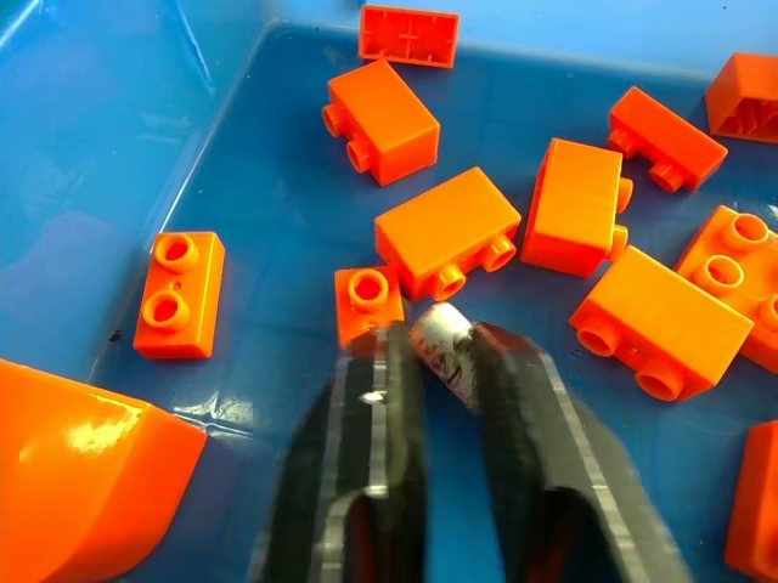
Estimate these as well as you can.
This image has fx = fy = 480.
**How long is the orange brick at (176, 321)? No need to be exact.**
1 inch.

